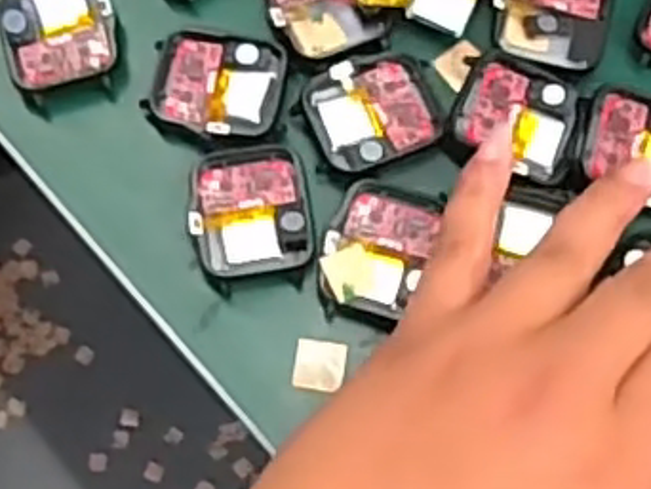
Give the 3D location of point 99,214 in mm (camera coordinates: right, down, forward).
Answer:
(-75, -10, 377)

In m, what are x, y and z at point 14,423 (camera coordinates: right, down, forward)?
(-0.292, 0.168, 1.076)

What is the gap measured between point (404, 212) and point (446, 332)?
5.5 cm

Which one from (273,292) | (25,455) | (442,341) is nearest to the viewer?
(442,341)

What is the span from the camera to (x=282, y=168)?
0.37 meters

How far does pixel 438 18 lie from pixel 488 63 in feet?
0.07

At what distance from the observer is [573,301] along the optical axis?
0.32m

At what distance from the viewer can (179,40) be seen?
38.4 cm

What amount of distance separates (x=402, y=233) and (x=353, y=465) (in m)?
0.09

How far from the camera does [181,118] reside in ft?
1.24

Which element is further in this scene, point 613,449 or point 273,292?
point 273,292

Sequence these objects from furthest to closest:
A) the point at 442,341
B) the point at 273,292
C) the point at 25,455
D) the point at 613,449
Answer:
the point at 25,455
the point at 273,292
the point at 442,341
the point at 613,449

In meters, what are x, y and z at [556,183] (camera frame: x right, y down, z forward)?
(0.075, -0.020, 0.370)

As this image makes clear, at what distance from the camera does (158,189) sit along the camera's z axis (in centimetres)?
37.9

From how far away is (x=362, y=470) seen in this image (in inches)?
11.62

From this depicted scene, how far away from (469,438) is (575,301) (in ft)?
0.18

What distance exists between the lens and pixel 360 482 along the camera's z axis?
294 mm

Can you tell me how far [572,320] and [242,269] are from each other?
10.8cm

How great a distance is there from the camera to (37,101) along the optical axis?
0.38m

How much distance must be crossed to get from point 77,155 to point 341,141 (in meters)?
0.09

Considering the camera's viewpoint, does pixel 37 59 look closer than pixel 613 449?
No

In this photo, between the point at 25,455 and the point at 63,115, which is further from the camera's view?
the point at 25,455

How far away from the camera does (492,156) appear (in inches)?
13.59
